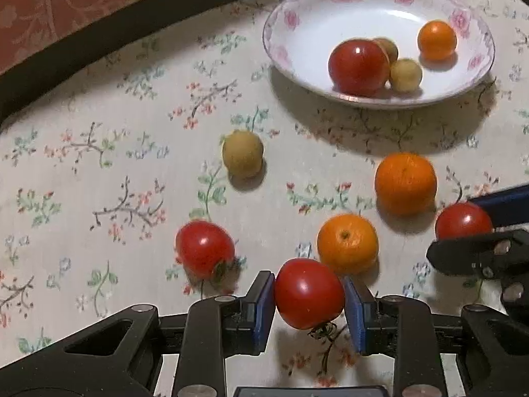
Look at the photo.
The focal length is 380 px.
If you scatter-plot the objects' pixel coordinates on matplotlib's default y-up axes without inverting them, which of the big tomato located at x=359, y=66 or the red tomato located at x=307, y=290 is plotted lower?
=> The big tomato.
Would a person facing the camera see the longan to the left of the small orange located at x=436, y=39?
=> No.
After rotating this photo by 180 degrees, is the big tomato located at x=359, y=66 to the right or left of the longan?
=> Left.
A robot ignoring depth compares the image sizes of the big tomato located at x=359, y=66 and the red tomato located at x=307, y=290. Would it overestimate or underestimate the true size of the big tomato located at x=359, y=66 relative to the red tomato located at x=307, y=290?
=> Underestimate.
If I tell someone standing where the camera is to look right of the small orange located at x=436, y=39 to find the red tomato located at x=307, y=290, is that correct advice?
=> No.
